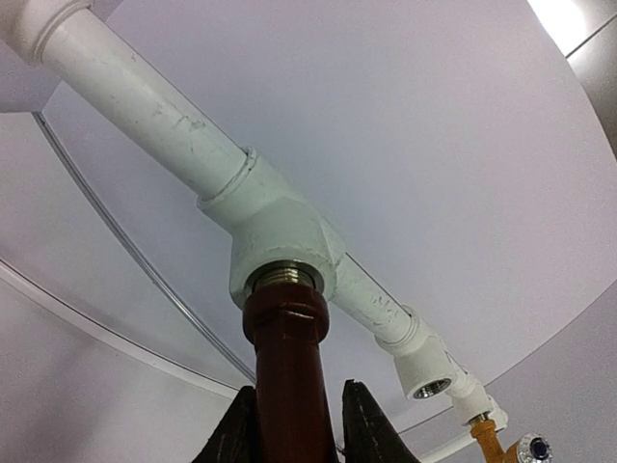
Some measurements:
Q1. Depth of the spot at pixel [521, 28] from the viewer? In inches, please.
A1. Approximately 17.8 in

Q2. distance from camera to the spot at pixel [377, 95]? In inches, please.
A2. Approximately 20.3 in

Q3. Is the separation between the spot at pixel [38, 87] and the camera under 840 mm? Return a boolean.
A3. True

